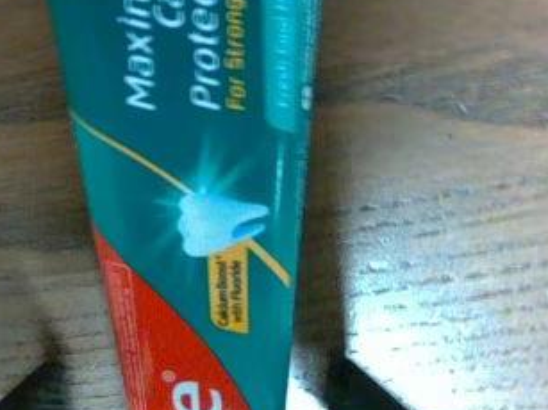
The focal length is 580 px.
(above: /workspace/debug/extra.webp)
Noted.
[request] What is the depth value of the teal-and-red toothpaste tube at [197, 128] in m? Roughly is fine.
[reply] 0.06 m
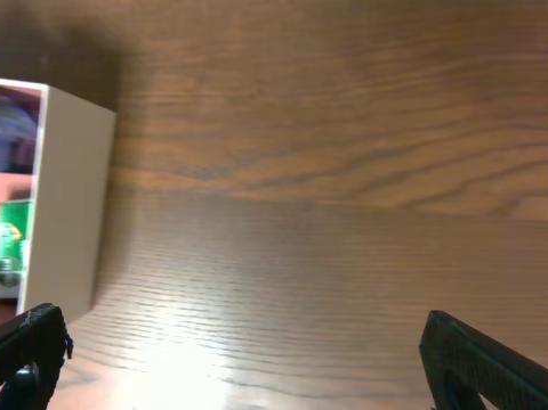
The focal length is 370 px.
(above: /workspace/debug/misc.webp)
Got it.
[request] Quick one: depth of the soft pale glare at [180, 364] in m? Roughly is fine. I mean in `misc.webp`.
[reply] 0.33 m
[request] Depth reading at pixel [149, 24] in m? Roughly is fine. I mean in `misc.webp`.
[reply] 0.32 m
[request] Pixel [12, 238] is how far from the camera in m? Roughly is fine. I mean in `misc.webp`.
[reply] 0.30 m
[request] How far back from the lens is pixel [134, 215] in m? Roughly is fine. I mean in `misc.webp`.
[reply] 0.32 m
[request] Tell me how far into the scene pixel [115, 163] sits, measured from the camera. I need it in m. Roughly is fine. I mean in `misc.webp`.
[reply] 0.32 m
